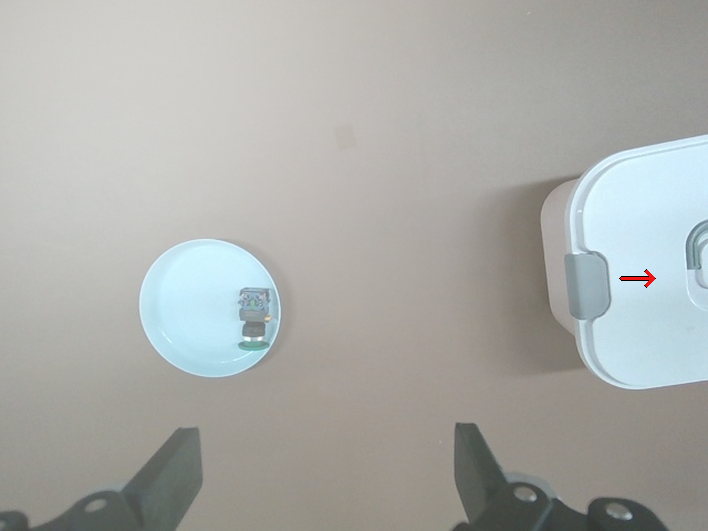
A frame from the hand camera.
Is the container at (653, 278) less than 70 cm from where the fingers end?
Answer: yes
